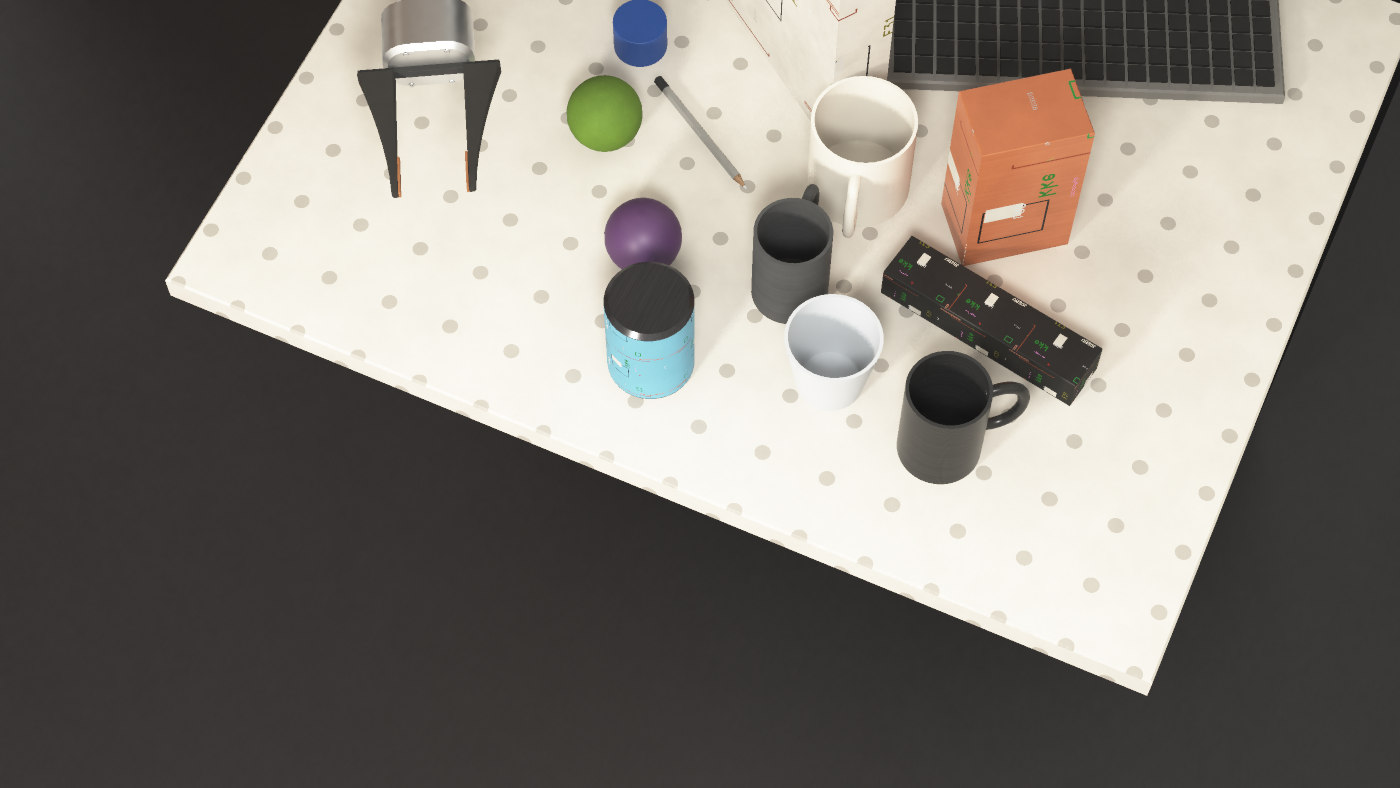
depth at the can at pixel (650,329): 2.10 meters.
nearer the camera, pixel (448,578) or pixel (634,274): Pixel (634,274).
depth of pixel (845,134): 2.30 meters.
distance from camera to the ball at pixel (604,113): 2.26 meters.
